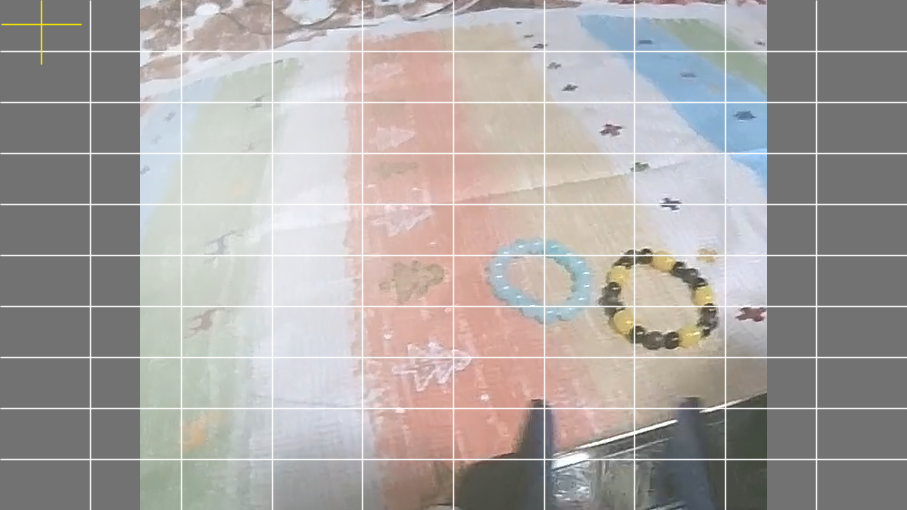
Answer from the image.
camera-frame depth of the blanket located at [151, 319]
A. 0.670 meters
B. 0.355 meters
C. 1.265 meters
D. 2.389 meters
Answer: B
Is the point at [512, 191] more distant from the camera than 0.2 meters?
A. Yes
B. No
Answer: A
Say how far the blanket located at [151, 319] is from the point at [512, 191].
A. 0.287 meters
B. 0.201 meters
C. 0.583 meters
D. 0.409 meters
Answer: A
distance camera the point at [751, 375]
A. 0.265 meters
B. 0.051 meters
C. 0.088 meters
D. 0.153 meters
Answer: A
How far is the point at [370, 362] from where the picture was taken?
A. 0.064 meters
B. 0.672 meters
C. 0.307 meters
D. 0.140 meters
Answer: C
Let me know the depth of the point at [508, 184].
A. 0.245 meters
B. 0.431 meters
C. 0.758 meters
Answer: B
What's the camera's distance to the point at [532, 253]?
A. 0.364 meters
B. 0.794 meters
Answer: A
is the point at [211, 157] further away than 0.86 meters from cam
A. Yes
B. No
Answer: B
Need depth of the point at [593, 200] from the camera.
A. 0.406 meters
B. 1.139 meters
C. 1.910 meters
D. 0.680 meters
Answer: A
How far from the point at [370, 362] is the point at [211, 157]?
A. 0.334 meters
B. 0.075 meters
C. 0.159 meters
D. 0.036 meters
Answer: A
